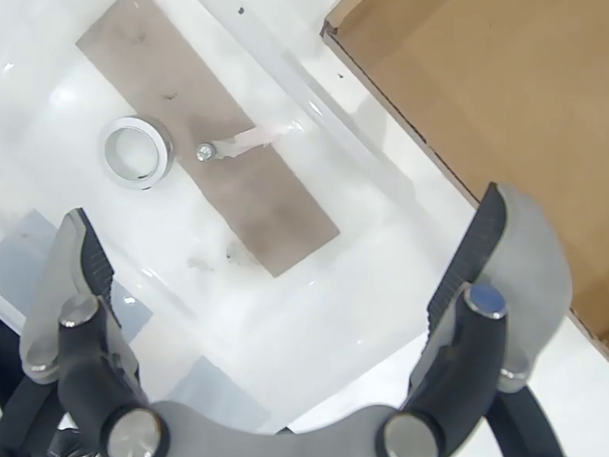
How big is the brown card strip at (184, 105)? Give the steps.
Real size ≈ 21.9 cm
Edges: (106, 12), (308, 255)
Size in pixels = √((308 − 106)² + (255 − 12)²) = 316 px
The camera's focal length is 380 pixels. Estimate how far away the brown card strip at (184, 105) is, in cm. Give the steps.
Depth = focal length × real size ÷ size in pixels = 380 × 21.9 ÷ 316 = 26.3 cm
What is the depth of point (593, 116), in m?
0.237
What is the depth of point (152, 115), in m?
0.257
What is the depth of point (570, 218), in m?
0.257
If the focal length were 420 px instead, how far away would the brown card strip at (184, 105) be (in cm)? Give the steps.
Depth = focal length × real size ÷ size in pixels = 420 × 21.9 ÷ 316 = 29.1 cm
